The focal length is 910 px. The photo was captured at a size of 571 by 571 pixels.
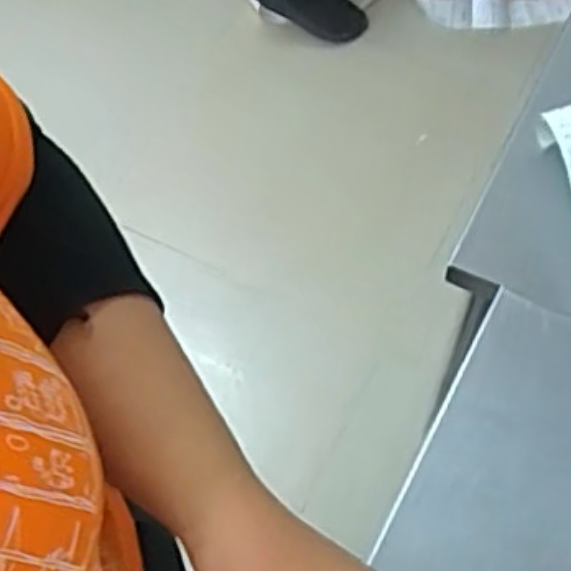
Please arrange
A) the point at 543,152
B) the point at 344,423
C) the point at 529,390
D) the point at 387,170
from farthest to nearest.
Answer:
the point at 387,170, the point at 344,423, the point at 543,152, the point at 529,390

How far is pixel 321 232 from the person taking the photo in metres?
1.759

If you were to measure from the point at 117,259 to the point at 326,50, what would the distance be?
1358 millimetres

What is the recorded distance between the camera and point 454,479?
630 millimetres

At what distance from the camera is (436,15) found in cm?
182.7

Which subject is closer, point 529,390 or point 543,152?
point 529,390

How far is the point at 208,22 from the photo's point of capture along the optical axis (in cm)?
187.7

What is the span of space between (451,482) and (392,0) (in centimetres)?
143.9

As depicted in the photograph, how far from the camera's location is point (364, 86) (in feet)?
5.731

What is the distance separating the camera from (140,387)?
42.5 cm

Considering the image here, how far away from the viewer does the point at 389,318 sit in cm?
153.6

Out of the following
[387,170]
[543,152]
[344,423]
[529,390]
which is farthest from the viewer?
[387,170]

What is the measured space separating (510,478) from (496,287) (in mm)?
151

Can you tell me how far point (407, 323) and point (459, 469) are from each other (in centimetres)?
90.3

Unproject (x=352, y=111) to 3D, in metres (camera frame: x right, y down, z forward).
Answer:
(0.126, -0.325, 1.733)

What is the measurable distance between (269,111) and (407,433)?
73.0 centimetres

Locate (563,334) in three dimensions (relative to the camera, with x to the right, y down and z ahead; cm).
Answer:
(20.3, 3.6, 67.0)

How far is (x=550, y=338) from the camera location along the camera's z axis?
0.668 metres

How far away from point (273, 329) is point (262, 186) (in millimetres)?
401

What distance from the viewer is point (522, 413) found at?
2.111 ft

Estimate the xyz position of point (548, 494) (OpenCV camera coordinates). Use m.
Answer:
(0.181, 0.144, 0.624)

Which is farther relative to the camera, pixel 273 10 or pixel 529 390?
pixel 273 10
